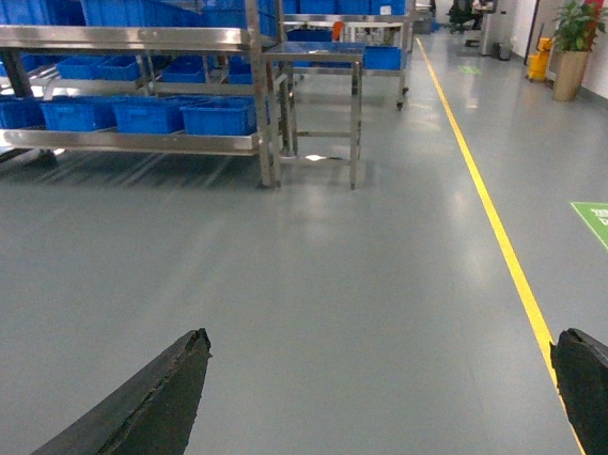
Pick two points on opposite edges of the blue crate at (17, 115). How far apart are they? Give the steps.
Actual size ≈ 16.5 cm
Edges: (17, 98), (17, 127)
Size in pixels = 127 − 98 = 29 px
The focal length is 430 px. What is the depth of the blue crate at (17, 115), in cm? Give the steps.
Distance from the camera = focal length × actual size / size in pixels = 430 × 16.5 / 29 = 244.7 cm
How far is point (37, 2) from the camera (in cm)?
220.4
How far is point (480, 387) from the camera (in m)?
1.34
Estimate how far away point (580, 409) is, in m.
0.09
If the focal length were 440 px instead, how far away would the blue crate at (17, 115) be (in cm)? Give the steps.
Distance from the camera = focal length × actual size / size in pixels = 440 × 16.5 / 29 = 250.3 cm
